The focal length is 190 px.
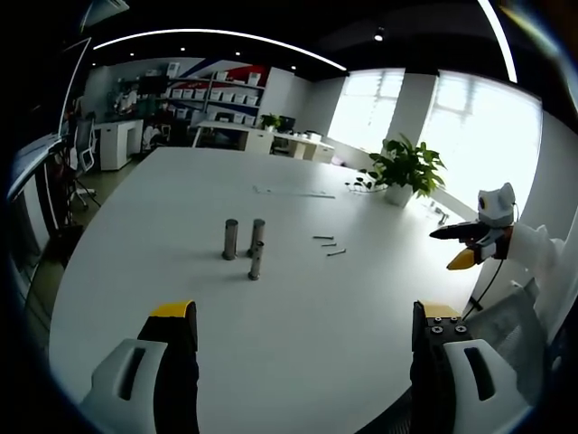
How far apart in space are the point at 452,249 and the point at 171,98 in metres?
5.876

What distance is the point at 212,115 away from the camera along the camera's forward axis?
4094 millimetres

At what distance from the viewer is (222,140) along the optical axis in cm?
420.7

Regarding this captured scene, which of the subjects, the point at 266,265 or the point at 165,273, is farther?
the point at 266,265

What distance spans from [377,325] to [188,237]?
350mm

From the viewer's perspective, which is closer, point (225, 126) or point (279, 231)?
point (279, 231)

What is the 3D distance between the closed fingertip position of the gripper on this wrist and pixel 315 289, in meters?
0.178

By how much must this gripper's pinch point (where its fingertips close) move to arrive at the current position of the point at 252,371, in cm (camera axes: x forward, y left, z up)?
(3.6, 5.5, -9.9)

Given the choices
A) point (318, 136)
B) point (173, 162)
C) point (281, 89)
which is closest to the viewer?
point (173, 162)

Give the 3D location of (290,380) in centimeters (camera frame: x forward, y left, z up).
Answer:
(15.2, 1.2, -16.9)

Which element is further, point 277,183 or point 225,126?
point 225,126

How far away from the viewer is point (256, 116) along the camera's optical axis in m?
4.580

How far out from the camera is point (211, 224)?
0.356 metres

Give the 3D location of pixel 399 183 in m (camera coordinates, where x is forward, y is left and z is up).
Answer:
(0.798, -0.457, 0.173)

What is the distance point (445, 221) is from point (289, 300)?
1112 mm

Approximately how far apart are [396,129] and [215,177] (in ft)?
9.655

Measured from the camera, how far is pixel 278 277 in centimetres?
29.0

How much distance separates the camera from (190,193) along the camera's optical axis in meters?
0.438

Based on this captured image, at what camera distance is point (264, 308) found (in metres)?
0.230

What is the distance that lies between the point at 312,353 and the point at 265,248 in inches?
8.01

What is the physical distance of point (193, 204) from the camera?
0.398 meters

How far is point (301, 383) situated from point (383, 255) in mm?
353

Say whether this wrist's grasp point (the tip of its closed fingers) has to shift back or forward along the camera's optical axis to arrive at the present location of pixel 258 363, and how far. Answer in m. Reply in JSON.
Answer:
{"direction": "forward", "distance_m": 0.046}

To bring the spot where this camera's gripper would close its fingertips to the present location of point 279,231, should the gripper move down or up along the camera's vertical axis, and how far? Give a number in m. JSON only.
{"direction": "up", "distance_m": 0.036}

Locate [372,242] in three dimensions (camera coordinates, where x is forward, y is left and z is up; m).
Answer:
(0.471, -0.184, -0.056)

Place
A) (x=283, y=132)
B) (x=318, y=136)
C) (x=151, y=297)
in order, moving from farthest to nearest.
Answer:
1. (x=318, y=136)
2. (x=283, y=132)
3. (x=151, y=297)

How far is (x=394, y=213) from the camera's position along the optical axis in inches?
29.47
